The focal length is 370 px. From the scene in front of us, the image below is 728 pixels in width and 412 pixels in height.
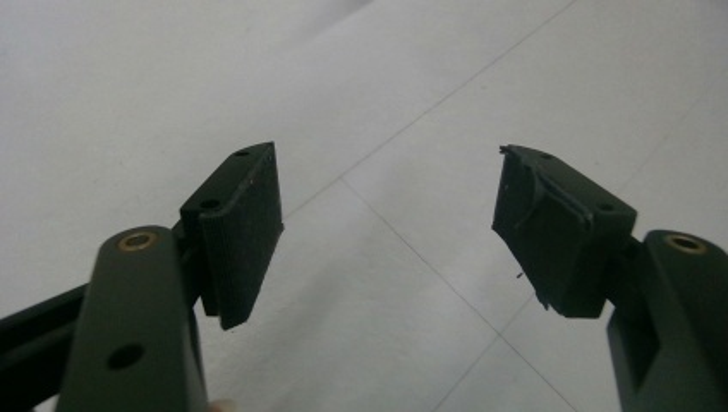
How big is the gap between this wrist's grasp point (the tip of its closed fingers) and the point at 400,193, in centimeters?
6.3

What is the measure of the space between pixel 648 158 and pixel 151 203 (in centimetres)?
23.3

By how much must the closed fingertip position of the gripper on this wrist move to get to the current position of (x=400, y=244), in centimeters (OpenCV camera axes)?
(1.1, 2.1, 5.0)

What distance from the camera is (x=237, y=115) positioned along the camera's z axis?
7.22 inches

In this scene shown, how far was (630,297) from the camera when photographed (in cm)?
7.2

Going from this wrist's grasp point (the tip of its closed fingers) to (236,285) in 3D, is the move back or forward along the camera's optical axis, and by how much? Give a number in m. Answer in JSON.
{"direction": "back", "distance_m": 0.025}

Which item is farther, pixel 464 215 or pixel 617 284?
pixel 464 215

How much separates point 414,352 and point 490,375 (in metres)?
0.029

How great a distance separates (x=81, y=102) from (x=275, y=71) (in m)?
0.095

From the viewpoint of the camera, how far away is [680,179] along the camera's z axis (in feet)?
0.584

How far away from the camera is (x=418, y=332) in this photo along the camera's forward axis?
0.142 metres

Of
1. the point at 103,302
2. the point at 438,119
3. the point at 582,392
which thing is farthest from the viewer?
the point at 438,119

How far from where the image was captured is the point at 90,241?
0.493 ft

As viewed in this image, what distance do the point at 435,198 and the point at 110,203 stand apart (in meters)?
0.141

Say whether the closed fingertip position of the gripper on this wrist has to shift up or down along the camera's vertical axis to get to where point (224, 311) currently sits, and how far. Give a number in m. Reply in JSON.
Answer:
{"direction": "down", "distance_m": 0.028}

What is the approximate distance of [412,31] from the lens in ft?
0.705

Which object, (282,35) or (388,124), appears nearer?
(388,124)

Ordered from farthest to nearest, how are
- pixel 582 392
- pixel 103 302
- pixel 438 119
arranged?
1. pixel 438 119
2. pixel 582 392
3. pixel 103 302

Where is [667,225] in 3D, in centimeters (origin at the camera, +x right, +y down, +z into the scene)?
(13.6, 0.9, 16.6)

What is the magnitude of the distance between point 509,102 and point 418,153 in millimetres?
59

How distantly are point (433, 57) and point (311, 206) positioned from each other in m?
0.112

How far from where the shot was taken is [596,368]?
140 millimetres

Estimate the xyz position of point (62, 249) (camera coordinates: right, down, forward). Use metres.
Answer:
(-0.121, 0.017, 0.148)

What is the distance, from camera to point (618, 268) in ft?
0.250

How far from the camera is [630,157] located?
0.182 meters

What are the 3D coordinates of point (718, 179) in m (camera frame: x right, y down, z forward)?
(0.172, -0.013, 0.179)

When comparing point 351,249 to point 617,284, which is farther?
point 351,249
